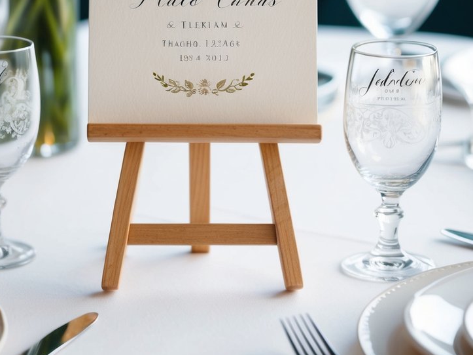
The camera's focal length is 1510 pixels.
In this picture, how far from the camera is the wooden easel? Looks like 882mm.
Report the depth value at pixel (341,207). The camera is 981mm from pixel (341,207).
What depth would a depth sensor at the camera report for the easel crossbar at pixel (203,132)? Estimated at 882mm.
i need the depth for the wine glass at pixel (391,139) The depth is 862mm.
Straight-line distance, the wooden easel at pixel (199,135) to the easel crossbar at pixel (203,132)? That's roughly 3mm.
